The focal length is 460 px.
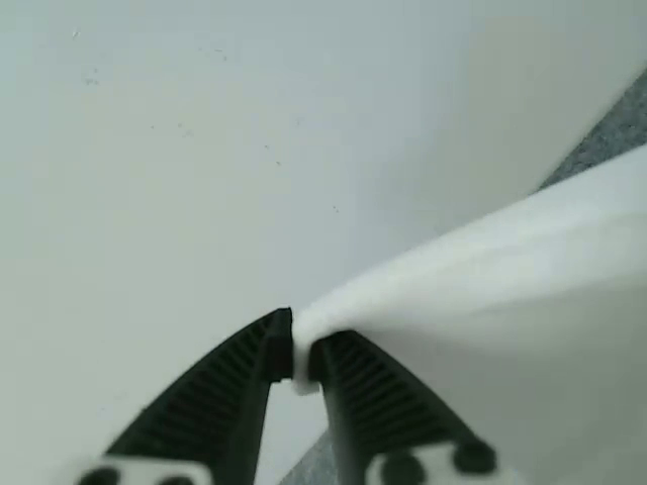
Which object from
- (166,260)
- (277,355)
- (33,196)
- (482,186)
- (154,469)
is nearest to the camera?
(154,469)

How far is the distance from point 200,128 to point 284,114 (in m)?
0.052

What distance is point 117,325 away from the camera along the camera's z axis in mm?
320

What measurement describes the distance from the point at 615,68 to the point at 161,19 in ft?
1.007

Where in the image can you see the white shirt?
[475,304]

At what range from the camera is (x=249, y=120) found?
280mm

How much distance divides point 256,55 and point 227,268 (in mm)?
142

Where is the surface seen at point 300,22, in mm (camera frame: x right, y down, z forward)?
(-12, -126, 262)

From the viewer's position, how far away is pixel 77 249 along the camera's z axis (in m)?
0.290

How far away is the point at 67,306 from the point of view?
1.001 feet

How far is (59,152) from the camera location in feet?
0.859

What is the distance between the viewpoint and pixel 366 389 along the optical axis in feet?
0.322

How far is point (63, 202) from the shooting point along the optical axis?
27.5 cm

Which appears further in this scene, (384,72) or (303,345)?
(384,72)

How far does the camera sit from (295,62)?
10.67 inches

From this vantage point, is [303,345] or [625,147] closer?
[303,345]

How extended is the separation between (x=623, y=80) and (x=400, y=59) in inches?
6.91

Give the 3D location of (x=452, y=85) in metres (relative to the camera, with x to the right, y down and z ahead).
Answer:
(0.086, -0.105, 0.303)
